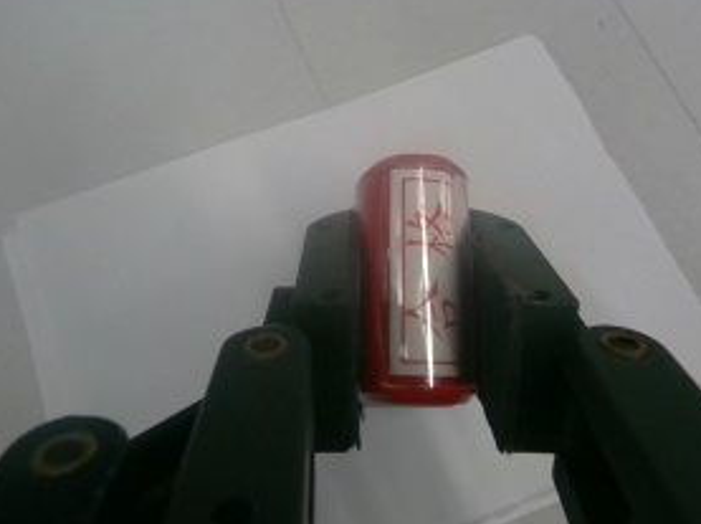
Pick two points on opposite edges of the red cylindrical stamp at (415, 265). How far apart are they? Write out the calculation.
Physical size ≈ 4.2 cm
Edges: (414, 155), (417, 403)
Apparent size = √((417 − 414)² + (403 − 155)²) = 248 px
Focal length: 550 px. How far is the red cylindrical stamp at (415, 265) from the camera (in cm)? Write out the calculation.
Distance from the camera = focal length × physical size ÷ apparent size = 550 × 4.2 ÷ 248 = 9.3 cm
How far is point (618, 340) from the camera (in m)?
0.071
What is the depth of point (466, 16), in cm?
15.8
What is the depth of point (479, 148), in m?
0.143
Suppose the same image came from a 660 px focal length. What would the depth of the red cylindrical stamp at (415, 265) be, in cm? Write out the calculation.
Distance from the camera = focal length × physical size ÷ apparent size = 660 × 4.2 ÷ 248 = 11.2 cm
